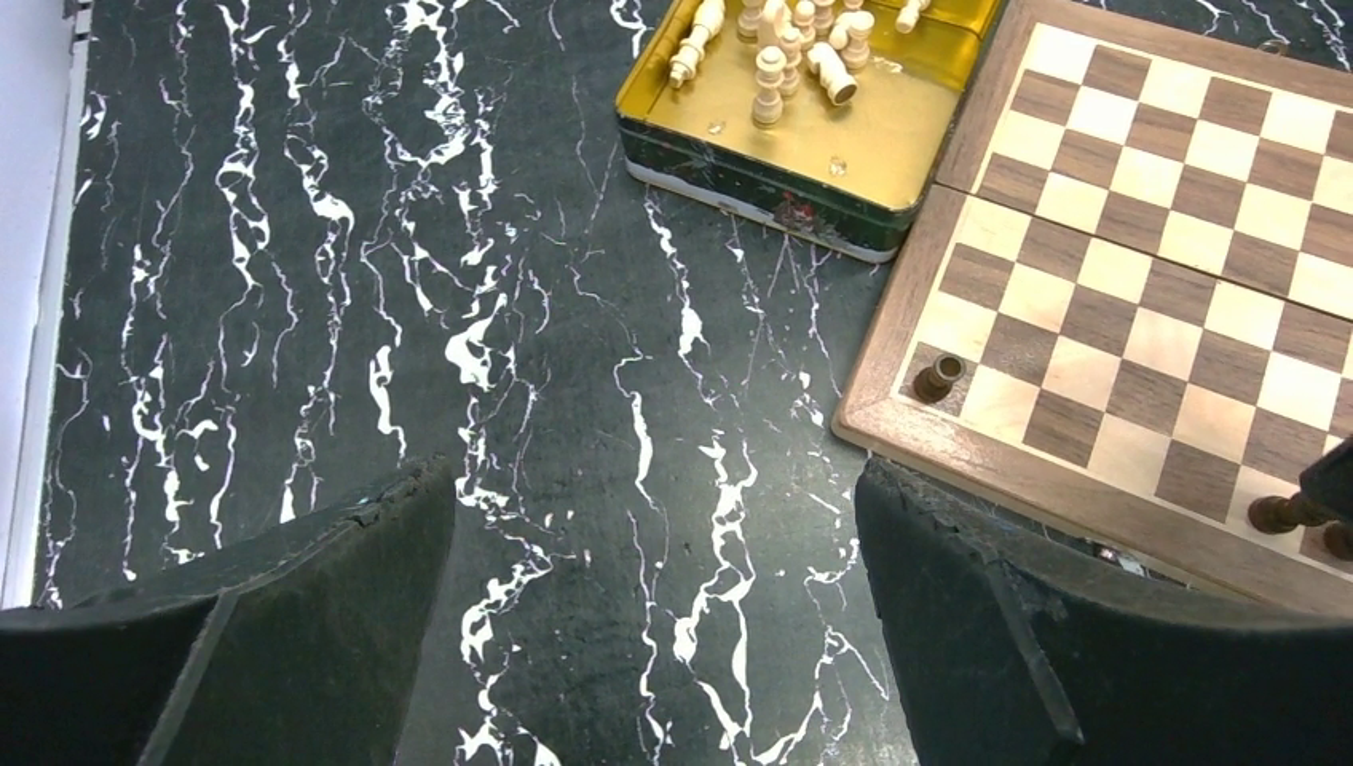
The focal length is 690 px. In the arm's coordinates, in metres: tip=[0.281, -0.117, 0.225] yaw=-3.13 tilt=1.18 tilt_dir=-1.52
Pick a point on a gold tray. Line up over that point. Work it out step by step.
Gold tray: at (768, 192)
Going straight down, the gripper lands at: (691, 549)
Error right in the picture: about 0.043 m
Error up in the picture: about 0.183 m
Picture right, in the arm's axes = (cos(yaw), sin(yaw)) = (cos(-3.13), sin(-3.13)) = (-1.000, -0.012)
Picture up, in the arm's axes = (-sin(yaw), cos(yaw)) = (0.012, -1.000)
Move = error right * picture right + error up * picture up = 0.043 * (-1.000, -0.012) + 0.183 * (0.012, -1.000) = (-0.041, -0.184) m
Goal = tip + move = (0.281, -0.117) + (-0.041, -0.184) = (0.240, -0.301) m
Distance to move = sqrt((-0.041)^2 + (-0.184)^2) = 0.189 m
Lined up already (within 0.02 m)? 0.189 >= 0.02, so no
